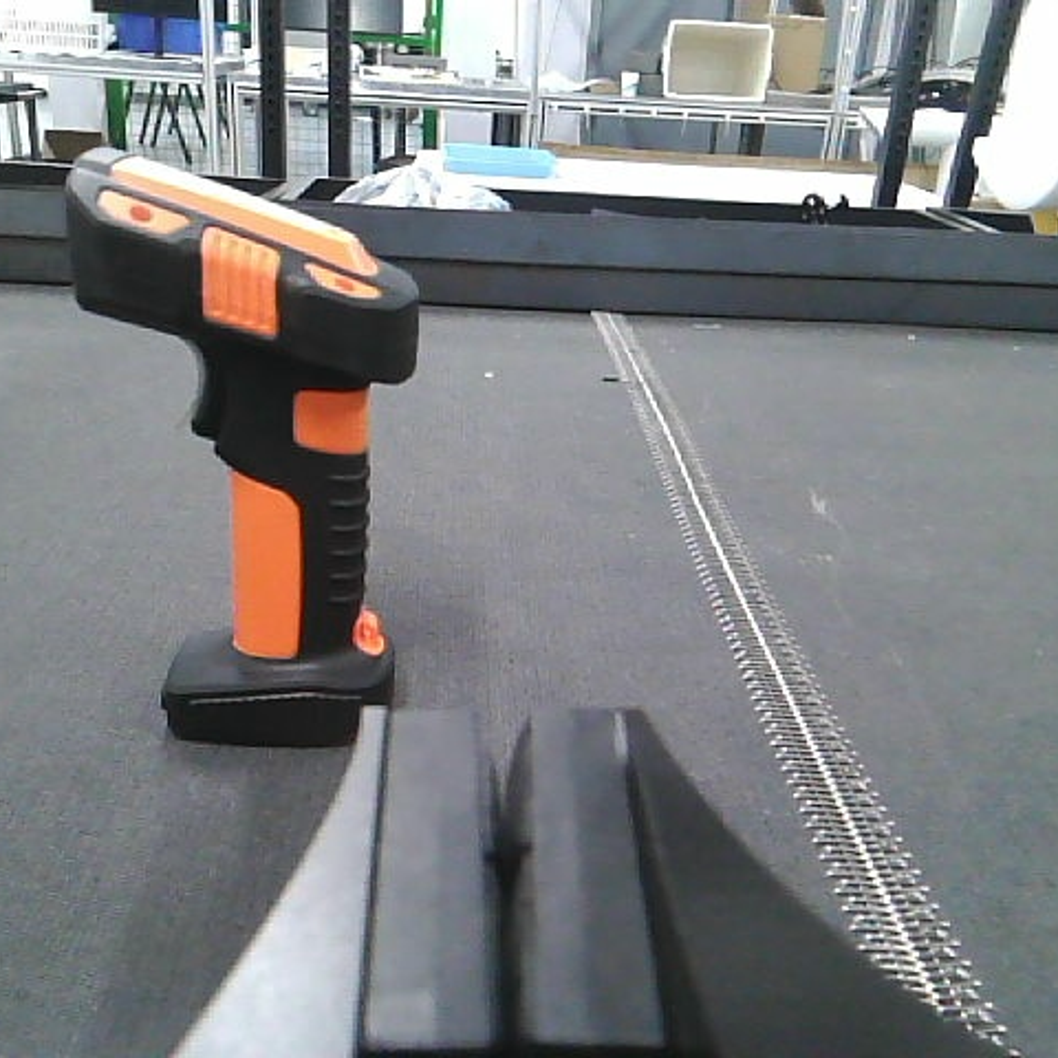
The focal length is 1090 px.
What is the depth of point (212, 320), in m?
0.303
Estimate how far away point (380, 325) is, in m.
0.311
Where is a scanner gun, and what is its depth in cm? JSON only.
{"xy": [265, 441], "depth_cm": 33.1}
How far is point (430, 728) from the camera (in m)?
0.106
